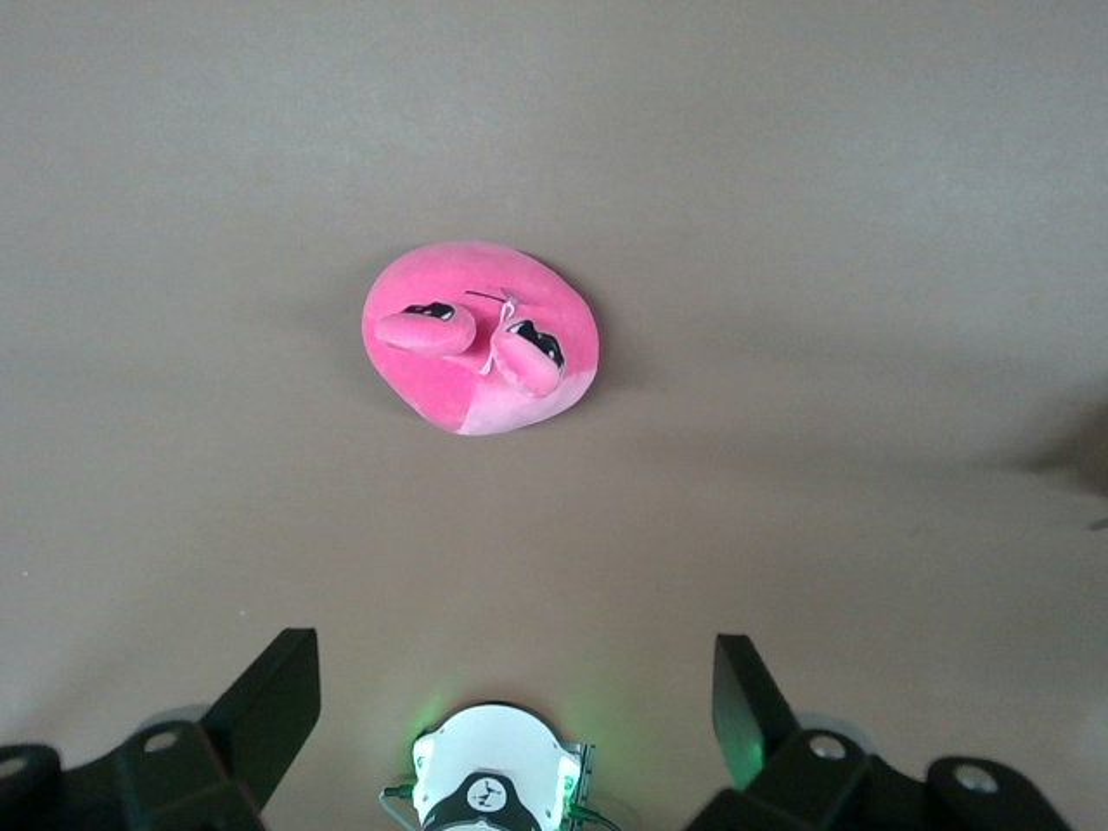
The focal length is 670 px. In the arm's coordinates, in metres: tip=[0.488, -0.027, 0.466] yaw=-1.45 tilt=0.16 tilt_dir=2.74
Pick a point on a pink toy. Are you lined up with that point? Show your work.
Pink toy: at (482, 338)
Spot straight below the gripper: (583, 392)
Error right in the picture ~ -0.064 m
Error up in the picture ~ 0.052 m
Picture right, in the arm's axes = (cos(yaw), sin(yaw)) = (cos(-1.45), sin(-1.45)) = (0.121, -0.993)
Picture up, in the arm's axes = (-sin(yaw), cos(yaw)) = (0.993, 0.121)
Move = error right * picture right + error up * picture up = -0.064 * (0.121, -0.993) + 0.052 * (0.993, 0.121) = (0.044, 0.070) m
Goal = tip + move = (0.488, -0.027) + (0.044, 0.070) = (0.532, 0.043) m
Distance to move = sqrt(0.044**2 + 0.070**2) = 0.083 m
Lined up (within 0.02 m)? 0.083 >= 0.02, so no
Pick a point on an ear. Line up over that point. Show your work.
Ear: at (437, 329)
Spot straight below the gripper: (583, 392)
Error right in the picture ~ -0.084 m
Error up in the picture ~ 0.062 m
Picture right, in the arm's axes = (cos(yaw), sin(yaw)) = (cos(-1.45), sin(-1.45)) = (0.121, -0.993)
Picture up, in the arm's axes = (-sin(yaw), cos(yaw)) = (0.993, 0.121)
Move = error right * picture right + error up * picture up = -0.084 * (0.121, -0.993) + 0.062 * (0.993, 0.121) = (0.051, 0.091) m
Goal = tip + move = (0.488, -0.027) + (0.051, 0.091) = (0.539, 0.064) m
Distance to move = sqrt(0.051**2 + 0.091**2) = 0.104 m
Lined up before the move (within 0.02 m)? 0.104 >= 0.02, so no
